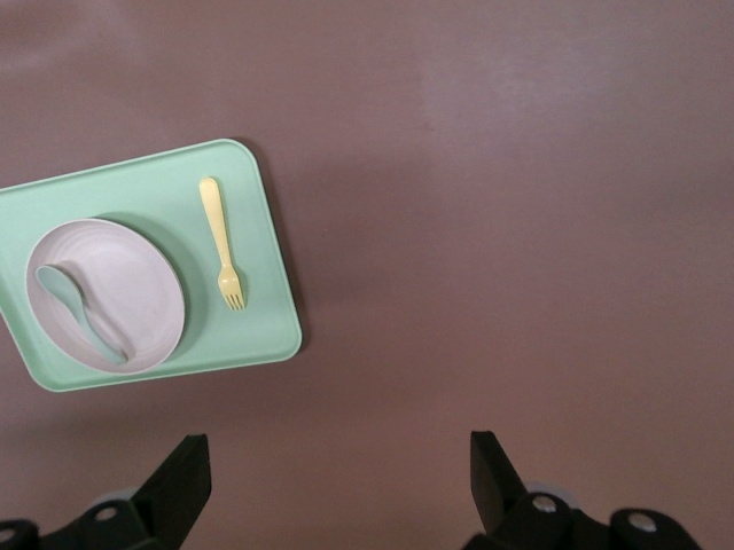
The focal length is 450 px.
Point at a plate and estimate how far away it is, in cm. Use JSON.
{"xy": [129, 281], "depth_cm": 53.3}
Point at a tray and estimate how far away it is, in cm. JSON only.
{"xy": [146, 194], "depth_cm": 50.1}
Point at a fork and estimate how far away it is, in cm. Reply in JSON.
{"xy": [231, 289], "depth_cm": 52.2}
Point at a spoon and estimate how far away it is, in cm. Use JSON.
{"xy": [57, 283], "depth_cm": 52.8}
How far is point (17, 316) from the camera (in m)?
0.56
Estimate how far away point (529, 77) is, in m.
0.43
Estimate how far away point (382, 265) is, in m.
0.50
